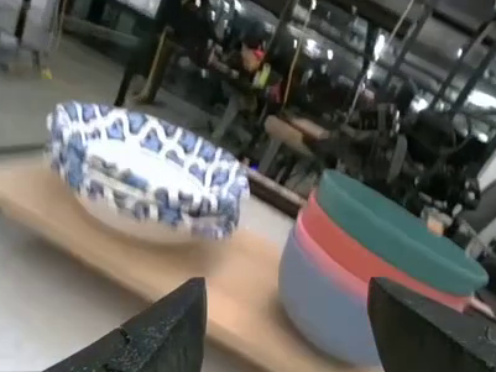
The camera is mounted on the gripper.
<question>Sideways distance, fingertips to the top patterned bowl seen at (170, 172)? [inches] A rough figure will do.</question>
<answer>4 inches to the left</answer>
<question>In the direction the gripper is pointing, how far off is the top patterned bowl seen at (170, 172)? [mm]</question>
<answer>325 millimetres</answer>
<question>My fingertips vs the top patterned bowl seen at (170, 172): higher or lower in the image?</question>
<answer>lower</answer>
